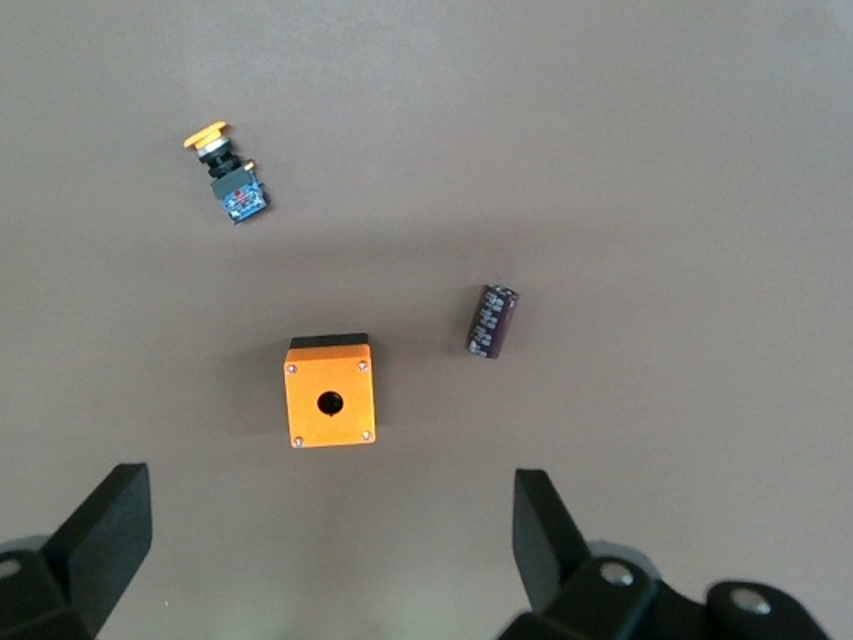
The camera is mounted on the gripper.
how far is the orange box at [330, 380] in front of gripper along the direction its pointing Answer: 344 mm.
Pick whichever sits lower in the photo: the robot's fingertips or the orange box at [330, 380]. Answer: The robot's fingertips.
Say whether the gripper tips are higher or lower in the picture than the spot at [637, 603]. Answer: Higher.
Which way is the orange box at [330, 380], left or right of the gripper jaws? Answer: Left.
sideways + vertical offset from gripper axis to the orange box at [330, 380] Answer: Left: 26 mm; down: 81 mm.
